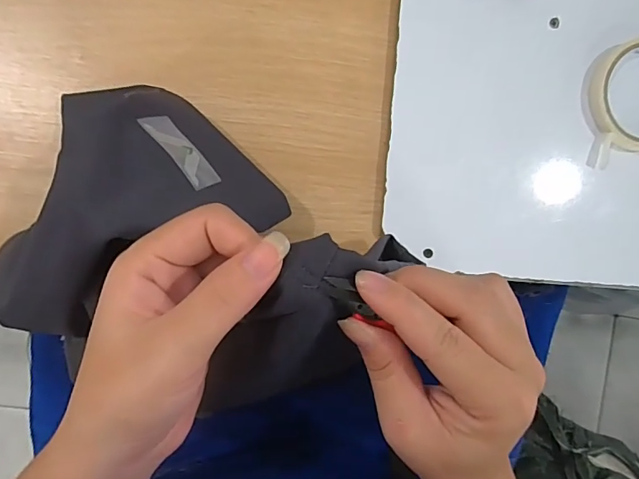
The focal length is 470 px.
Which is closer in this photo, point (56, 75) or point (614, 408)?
point (56, 75)

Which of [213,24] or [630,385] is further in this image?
[630,385]

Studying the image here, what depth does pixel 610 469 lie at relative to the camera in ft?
2.893

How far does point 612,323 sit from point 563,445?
44.3 cm

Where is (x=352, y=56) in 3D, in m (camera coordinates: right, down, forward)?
(0.027, -0.146, 0.370)

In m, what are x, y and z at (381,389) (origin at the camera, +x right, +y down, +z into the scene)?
(0.028, 0.066, 0.203)

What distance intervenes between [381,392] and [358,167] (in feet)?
0.685

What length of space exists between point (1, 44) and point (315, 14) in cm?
22.9

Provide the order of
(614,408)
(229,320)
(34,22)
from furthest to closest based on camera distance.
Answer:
(614,408) > (34,22) > (229,320)

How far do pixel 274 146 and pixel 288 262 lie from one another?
0.197 m

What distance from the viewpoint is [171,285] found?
0.198m

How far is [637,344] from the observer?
1188 millimetres

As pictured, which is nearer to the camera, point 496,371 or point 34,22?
point 496,371

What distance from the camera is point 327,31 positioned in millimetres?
368

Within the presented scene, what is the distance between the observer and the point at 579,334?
3.962 feet

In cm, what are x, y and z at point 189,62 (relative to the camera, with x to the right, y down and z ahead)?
(-9.8, -13.5, 36.2)

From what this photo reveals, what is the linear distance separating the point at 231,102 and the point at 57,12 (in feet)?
0.449

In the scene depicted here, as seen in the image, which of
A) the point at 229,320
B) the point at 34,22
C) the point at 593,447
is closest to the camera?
the point at 229,320

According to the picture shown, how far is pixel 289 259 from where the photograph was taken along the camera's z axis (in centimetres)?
18.6

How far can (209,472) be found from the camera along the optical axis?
1.191 feet

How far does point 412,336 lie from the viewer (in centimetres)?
18.3

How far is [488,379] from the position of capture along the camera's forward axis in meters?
0.182

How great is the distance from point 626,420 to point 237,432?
123.3 centimetres
